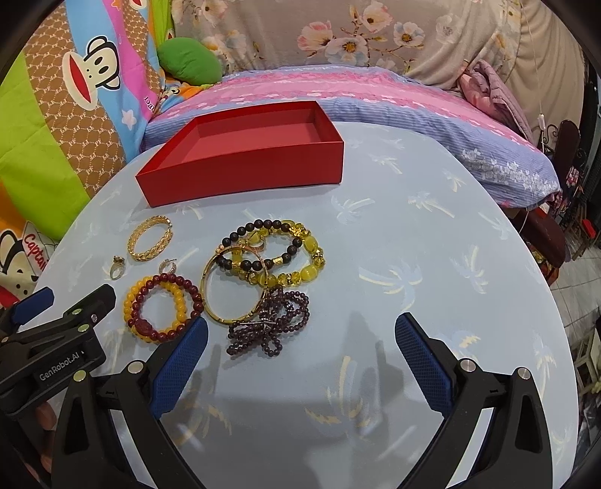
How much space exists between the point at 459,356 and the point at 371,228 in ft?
0.432

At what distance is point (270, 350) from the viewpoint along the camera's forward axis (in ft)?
0.436

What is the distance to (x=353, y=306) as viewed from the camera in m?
0.154

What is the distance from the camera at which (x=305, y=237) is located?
0.622 feet

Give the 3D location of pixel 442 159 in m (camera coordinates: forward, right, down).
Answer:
(0.302, 0.225, -0.150)

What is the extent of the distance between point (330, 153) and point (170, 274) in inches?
7.34

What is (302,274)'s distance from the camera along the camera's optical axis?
16.8 cm

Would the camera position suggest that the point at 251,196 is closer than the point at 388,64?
Yes

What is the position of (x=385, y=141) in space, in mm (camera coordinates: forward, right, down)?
(336, 138, -183)

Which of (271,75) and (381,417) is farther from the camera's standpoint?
(271,75)

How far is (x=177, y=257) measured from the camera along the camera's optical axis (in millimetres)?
191

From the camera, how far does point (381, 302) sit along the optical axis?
153mm

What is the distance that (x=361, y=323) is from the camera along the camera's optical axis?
14.5 cm

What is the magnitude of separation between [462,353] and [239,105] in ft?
1.877

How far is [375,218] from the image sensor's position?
0.211 meters

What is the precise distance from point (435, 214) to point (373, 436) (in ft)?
0.685

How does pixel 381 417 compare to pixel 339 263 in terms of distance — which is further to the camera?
pixel 339 263
